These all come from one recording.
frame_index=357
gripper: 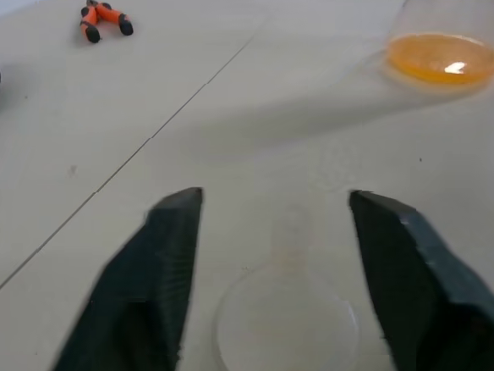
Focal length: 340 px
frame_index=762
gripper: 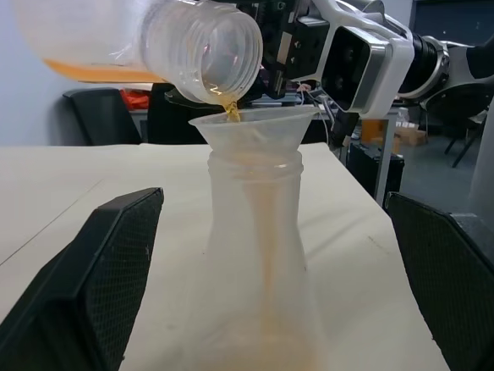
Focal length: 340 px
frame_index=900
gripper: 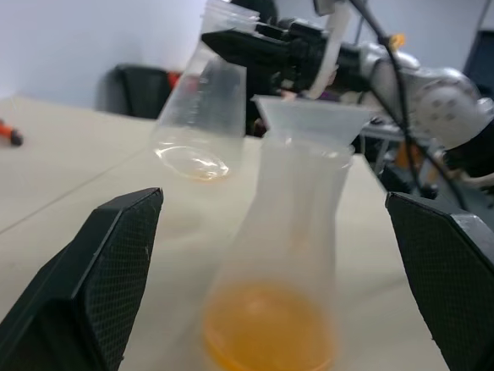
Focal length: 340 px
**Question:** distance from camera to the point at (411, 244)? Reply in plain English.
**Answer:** 8.5 cm.

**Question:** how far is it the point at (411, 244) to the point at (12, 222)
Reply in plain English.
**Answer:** About 29.8 cm, straight-line.

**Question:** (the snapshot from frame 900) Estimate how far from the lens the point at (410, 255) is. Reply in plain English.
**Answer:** It's roughly 8.6 cm from the lens.

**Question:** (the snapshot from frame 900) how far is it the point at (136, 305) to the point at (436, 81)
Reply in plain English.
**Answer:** About 28.0 cm, straight-line.

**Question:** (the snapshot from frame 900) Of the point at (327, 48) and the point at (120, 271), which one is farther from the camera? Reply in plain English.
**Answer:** I think the point at (327, 48).

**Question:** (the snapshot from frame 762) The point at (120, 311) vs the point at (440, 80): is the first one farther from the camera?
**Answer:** Nope.

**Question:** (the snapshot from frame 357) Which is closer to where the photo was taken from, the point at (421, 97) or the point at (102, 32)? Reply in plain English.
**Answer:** The point at (421, 97) is in front.

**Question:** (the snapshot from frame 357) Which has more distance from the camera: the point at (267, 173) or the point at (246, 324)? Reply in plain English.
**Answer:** I think the point at (267, 173).

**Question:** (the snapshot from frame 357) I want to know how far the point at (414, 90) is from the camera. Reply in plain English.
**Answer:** 24.8 cm, roughly.

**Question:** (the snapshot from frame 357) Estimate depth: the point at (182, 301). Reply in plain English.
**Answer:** 7.5 cm.

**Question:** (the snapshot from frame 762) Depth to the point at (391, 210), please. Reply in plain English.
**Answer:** It's 10.1 cm away.

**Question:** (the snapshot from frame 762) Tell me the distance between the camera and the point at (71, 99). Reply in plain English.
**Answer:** Somewhere near 93.3 cm.

